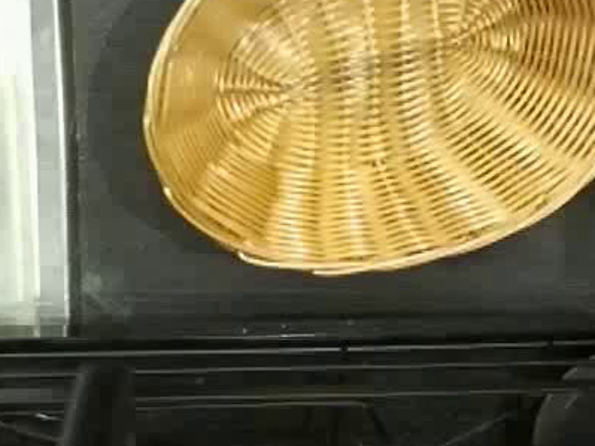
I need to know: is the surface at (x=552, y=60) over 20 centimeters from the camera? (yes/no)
yes
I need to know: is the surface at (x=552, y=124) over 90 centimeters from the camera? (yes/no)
no
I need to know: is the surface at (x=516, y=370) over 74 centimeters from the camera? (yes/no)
no
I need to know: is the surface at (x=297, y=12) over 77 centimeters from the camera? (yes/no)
no
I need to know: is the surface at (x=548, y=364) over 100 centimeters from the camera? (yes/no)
no
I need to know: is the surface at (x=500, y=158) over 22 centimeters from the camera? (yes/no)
yes
